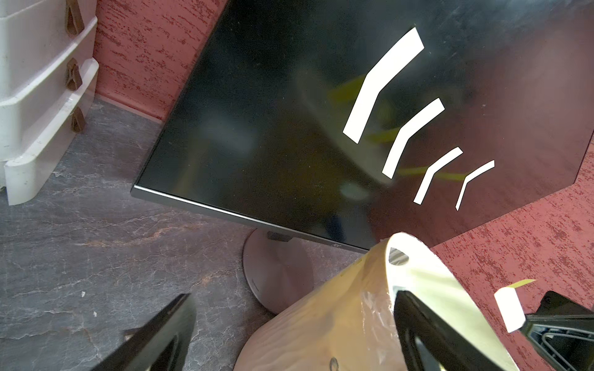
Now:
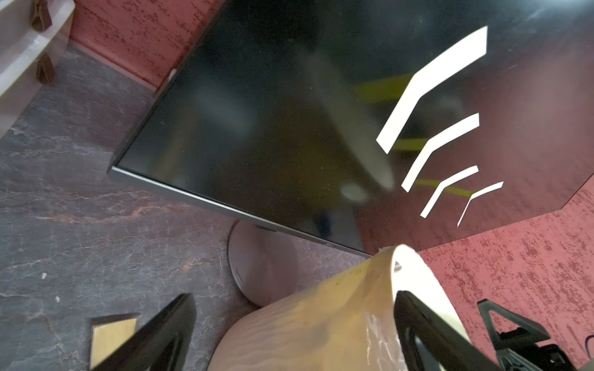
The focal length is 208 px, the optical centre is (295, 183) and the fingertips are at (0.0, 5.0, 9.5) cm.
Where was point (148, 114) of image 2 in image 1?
[158, 137]
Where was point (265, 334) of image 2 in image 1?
[280, 334]
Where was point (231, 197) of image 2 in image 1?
[237, 204]
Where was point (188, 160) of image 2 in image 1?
[199, 176]
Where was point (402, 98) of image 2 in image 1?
[363, 95]
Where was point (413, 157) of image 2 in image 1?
[390, 146]
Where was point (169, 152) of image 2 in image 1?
[181, 170]
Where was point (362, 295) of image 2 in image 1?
[361, 279]
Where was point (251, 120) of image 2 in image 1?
[253, 135]
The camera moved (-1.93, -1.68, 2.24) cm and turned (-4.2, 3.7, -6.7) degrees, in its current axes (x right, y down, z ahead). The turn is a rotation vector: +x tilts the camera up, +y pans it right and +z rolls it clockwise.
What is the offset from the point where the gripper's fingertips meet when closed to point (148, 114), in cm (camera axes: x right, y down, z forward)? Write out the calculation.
Match in image 1: (158, 137)
Lens distortion: small
With the camera's turn undone = (158, 137) rotated by (4.2, -3.7, 6.7) degrees = (142, 100)
Shift in y = 100 - 114 = -14 px
Pixels from centre = 100 - 183 = -83 px
Depth = (focal length · move down - pixels from centre · move ahead) / shift = (208 · (-1.68) - (-83) · 2.24) / (-14) = (-349.44 - (-185.92)) / (-14) = -163.52 / (-14) = 11.7 cm
Right of the camera ≈ -8.3 cm
Down from the camera ≈ -3.6 cm
Offset = (right, down, depth) - fingertips = (-8.3, -3.6, 11.7) - (0.0, 5.0, 9.5) = (-8.3, -8.6, 2.2) cm
Between the fingers? no
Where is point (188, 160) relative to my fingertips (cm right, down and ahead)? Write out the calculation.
Match in image 1: (199, 176)
Lens distortion: small, but non-square pixels can throw off triangulation
Depth ≈ 15.1 cm
Right of the camera = (x - centre x) · depth / focal length = (188 - 295) · 15.1 / 208 = -7.8 cm
Down from the camera = (y - centre y) · depth / focal length = (160 - 183) · 15.1 / 208 = -1.7 cm
Offset = (right, down, depth) - fingertips = (-7.8, -1.7, 15.1) - (0.0, 5.0, 9.5) = (-7.8, -6.7, 5.6) cm
Between the fingers? no
